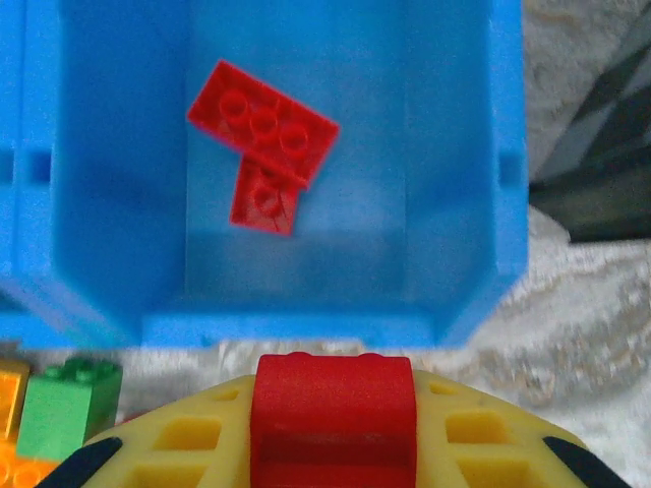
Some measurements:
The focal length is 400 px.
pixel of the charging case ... Charging case not found
pixel of the red brick ... (333, 390)
